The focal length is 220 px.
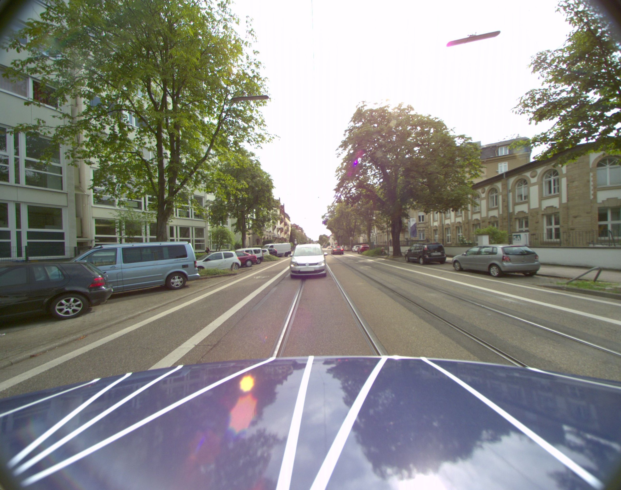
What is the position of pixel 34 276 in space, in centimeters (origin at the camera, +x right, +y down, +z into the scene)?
(-659, 69, 519)

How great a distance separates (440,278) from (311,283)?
19.8 ft

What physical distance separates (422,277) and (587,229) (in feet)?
49.3

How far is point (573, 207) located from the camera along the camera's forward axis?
621 inches

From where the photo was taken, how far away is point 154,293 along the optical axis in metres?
8.96

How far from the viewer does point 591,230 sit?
15.3 m

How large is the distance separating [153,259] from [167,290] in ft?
4.37

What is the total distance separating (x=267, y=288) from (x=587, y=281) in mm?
12223

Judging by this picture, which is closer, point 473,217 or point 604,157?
point 604,157

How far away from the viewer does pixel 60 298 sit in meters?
5.21

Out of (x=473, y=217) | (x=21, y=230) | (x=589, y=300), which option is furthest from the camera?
(x=473, y=217)

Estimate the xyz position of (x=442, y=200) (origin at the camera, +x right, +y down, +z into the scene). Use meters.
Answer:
(11.16, -3.97, 18.55)

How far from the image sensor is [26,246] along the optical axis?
36.6ft

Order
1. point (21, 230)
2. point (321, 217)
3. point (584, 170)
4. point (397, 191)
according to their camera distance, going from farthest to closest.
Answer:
point (321, 217), point (397, 191), point (584, 170), point (21, 230)

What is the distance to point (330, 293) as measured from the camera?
760 centimetres

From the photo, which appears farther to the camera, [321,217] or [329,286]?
[321,217]

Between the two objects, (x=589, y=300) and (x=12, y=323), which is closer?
(x=12, y=323)

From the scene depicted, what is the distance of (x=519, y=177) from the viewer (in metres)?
20.0

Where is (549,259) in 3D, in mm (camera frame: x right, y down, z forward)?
(12953, 654, 11855)

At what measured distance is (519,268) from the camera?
9.01 metres

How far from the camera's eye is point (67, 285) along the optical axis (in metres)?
5.37

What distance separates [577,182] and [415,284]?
1731cm

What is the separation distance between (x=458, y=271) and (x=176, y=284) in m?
13.9
